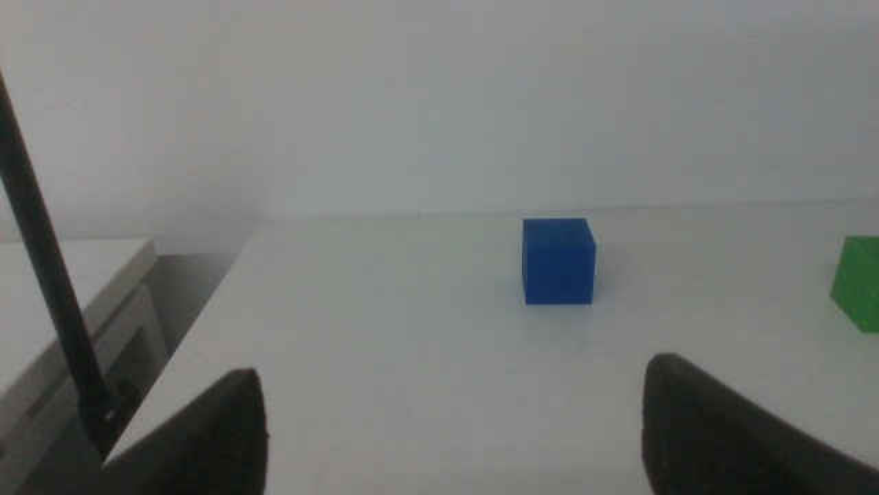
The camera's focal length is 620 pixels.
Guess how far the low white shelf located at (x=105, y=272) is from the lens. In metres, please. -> 0.579
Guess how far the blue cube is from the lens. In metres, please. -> 0.464
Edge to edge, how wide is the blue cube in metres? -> 0.054
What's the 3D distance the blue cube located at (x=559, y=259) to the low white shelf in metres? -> 0.417
